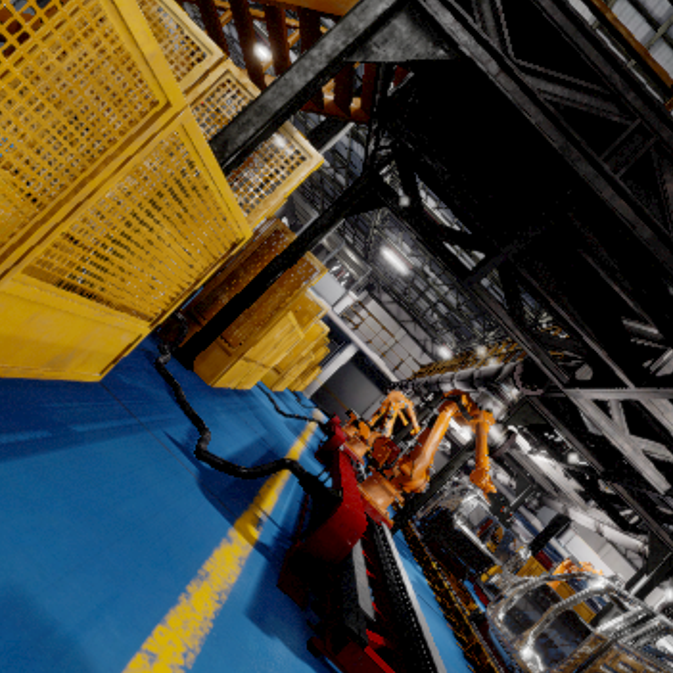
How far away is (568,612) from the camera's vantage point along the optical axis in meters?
7.31

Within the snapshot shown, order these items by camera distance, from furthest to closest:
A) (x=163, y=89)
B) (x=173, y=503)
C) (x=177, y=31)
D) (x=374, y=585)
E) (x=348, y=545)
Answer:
1. (x=374, y=585)
2. (x=177, y=31)
3. (x=348, y=545)
4. (x=173, y=503)
5. (x=163, y=89)

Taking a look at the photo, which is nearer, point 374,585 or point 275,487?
point 374,585

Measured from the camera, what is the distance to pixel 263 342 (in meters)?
9.10

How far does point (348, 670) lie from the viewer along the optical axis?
3.30 meters

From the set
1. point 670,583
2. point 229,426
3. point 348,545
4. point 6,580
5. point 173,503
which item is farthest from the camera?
point 670,583

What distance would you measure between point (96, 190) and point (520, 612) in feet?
23.9

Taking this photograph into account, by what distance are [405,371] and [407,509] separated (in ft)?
113

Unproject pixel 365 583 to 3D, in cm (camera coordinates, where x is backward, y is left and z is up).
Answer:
(-391, -20, -165)

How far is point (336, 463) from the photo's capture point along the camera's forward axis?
7.25 m

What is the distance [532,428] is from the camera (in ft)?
39.8

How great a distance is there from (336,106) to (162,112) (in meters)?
6.18

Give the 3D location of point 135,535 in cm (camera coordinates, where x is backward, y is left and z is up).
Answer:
(-284, 92, -94)

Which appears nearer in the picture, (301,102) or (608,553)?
(301,102)

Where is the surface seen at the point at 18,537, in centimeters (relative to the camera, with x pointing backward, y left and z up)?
(-213, 108, -70)

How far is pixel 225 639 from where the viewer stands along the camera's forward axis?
2.67 meters

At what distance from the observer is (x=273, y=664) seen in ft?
9.30

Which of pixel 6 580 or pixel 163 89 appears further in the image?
pixel 163 89

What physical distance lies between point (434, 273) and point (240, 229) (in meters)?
28.0

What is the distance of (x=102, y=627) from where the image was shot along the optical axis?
2.06m

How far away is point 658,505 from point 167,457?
10.9 m

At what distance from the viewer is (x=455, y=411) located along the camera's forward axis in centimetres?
812

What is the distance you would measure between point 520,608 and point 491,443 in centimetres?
258
